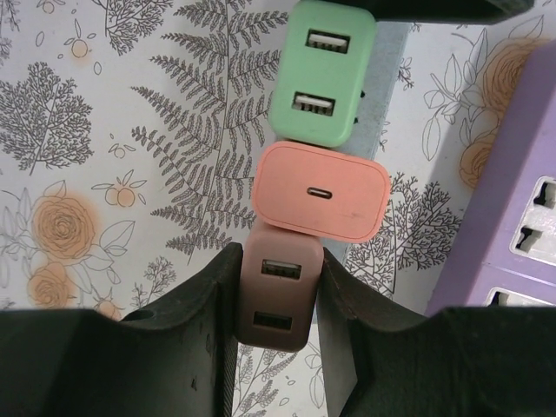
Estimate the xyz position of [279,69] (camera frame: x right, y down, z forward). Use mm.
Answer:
(1, -41, 100)

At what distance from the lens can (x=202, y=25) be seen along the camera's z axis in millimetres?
171

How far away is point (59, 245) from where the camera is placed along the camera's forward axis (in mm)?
198

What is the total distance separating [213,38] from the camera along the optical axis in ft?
0.562

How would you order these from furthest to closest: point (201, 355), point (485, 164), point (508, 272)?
1. point (485, 164)
2. point (508, 272)
3. point (201, 355)

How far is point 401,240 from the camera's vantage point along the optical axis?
6.96 inches

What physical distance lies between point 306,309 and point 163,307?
0.051 m

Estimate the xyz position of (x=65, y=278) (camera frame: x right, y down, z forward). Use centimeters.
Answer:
(-12.4, 4.1, 20.1)

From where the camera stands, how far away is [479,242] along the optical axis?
152 mm

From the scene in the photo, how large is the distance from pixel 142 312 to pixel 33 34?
18.6 centimetres

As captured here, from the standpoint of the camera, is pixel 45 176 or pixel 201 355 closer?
pixel 201 355

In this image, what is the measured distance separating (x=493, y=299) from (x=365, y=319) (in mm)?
113

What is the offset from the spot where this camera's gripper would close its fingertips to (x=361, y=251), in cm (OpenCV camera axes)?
(4.5, 0.4, 3.1)

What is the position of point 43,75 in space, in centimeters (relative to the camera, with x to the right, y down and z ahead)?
(-12.6, -7.3, 18.3)

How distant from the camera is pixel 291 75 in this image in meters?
0.100

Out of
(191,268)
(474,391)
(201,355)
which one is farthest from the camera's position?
(191,268)

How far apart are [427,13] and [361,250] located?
0.116 m

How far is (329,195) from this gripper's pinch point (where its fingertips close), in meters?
0.048

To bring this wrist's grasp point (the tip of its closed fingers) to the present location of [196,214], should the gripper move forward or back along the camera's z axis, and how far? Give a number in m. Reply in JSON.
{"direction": "forward", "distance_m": 0.037}

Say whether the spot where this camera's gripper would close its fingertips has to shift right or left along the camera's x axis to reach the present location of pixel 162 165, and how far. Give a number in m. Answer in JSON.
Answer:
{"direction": "left", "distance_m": 0.062}

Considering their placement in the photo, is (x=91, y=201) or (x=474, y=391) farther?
(x=91, y=201)

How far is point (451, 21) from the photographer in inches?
3.44

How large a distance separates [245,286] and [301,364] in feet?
0.346

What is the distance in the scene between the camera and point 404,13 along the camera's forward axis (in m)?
0.097

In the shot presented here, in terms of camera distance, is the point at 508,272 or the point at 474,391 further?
the point at 508,272

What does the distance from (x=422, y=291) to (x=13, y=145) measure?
241 millimetres

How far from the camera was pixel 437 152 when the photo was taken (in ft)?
0.553
